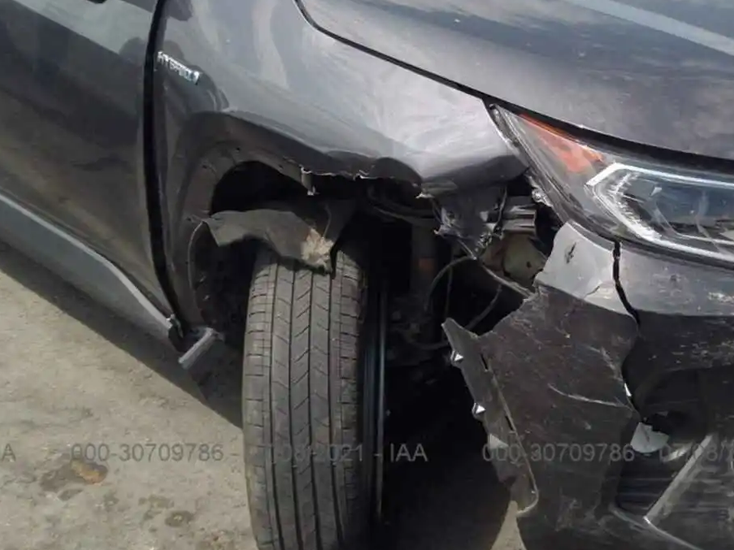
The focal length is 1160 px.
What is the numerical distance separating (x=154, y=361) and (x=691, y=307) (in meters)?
2.09

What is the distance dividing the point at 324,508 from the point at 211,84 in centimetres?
85

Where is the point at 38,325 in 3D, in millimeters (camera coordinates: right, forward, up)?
(-1001, 3689, -147)

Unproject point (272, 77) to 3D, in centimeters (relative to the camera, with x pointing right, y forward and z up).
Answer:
(-17, 214, 37)

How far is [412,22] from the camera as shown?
203 cm

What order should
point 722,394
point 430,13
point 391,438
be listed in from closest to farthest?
point 722,394 → point 430,13 → point 391,438

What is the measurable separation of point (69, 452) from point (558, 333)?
5.58 ft

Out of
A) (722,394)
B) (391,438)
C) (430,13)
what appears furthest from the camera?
(391,438)

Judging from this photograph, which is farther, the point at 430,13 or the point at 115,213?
the point at 115,213

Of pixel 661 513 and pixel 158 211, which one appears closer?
pixel 661 513

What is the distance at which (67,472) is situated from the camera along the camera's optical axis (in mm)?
3005

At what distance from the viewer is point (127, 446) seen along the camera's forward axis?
308 cm

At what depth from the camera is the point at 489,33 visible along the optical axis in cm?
197

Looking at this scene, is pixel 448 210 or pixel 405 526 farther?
pixel 405 526

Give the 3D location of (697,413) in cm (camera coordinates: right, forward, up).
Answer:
(50, 174, -21)

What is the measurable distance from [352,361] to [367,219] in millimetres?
268

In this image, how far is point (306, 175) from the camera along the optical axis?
83.8 inches

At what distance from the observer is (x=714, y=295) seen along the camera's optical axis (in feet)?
5.48

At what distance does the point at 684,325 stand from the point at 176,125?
3.82ft

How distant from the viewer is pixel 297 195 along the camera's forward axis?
7.57ft

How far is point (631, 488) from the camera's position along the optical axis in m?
1.83

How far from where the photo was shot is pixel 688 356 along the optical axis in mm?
1687

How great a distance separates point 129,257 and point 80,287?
13.0 inches
